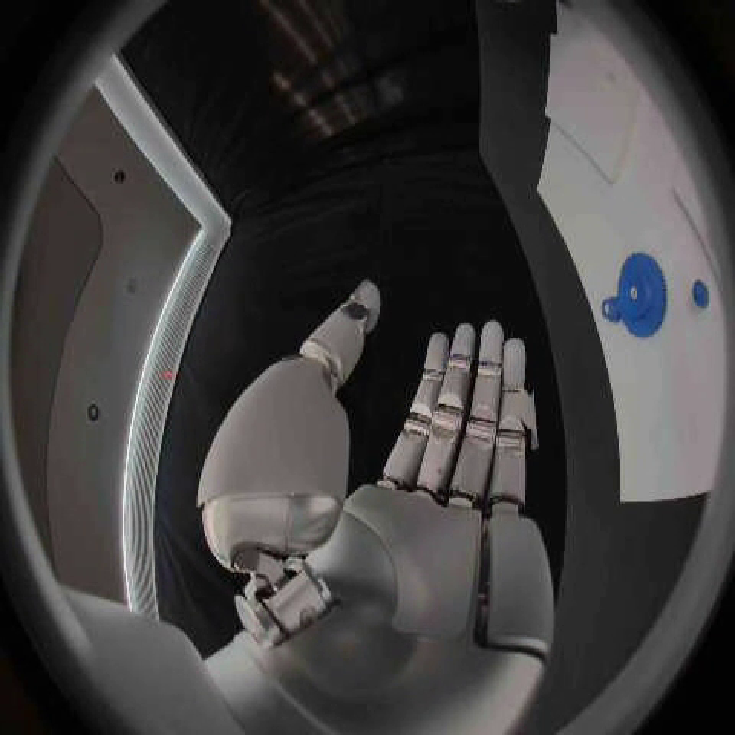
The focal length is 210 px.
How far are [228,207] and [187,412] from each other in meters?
1.463

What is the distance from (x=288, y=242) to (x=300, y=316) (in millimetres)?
438

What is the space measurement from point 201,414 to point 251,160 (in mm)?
1378

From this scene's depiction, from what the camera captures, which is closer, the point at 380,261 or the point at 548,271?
the point at 548,271

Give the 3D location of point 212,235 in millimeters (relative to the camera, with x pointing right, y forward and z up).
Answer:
(-1336, 1351, 900)

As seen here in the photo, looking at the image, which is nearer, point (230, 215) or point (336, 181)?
point (336, 181)

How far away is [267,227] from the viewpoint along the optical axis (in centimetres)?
114.7

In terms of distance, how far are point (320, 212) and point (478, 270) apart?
2.643 feet

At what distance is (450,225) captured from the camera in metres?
0.677

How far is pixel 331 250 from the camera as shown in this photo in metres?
0.846

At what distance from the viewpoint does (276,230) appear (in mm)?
1088

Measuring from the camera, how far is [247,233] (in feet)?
4.123

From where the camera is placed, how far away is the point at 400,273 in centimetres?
69.1

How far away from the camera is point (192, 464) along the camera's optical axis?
2.821 ft

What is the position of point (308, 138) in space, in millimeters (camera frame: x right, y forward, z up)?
(-362, 923, 1072)

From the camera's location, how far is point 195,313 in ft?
4.197

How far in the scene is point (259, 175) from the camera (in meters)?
1.171

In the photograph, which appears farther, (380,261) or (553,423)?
(380,261)

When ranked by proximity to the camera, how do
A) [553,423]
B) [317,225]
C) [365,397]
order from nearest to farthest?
[553,423] → [365,397] → [317,225]

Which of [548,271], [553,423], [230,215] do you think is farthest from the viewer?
[230,215]

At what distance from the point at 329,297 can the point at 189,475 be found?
1.092 m

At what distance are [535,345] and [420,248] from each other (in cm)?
45.3

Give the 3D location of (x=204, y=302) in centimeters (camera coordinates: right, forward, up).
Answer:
(-123.0, 125.3, 39.1)
